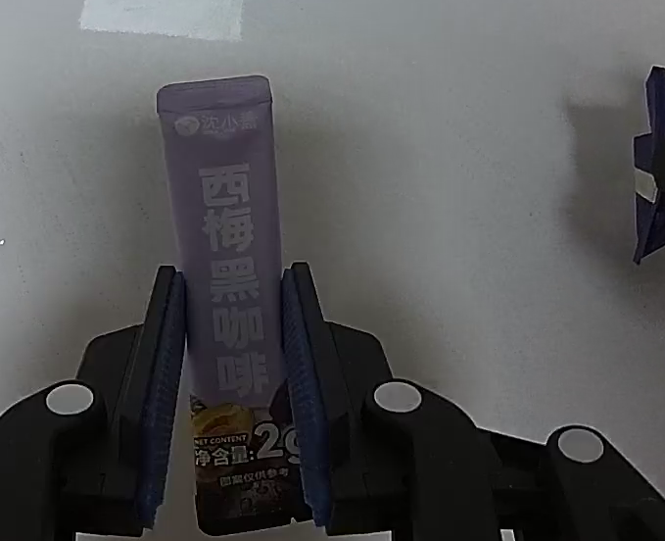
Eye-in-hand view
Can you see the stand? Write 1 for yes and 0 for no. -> 0
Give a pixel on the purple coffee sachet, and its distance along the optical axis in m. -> (224,247), 0.128 m
